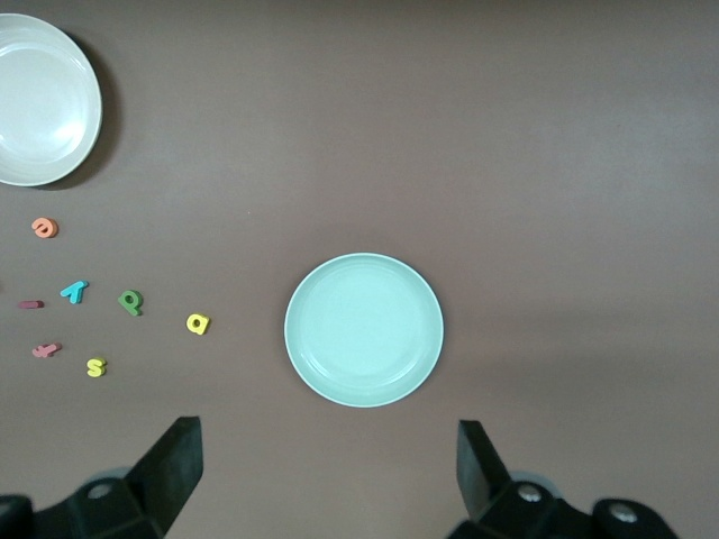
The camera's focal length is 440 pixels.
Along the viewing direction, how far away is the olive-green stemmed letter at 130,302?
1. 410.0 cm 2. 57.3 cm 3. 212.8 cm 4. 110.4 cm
2
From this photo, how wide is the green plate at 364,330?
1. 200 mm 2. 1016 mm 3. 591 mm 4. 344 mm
1
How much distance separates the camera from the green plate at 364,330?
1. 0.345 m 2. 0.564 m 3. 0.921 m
2
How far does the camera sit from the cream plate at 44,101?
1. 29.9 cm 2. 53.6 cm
2
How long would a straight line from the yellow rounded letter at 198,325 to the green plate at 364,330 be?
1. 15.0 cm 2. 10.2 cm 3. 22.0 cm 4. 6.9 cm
3
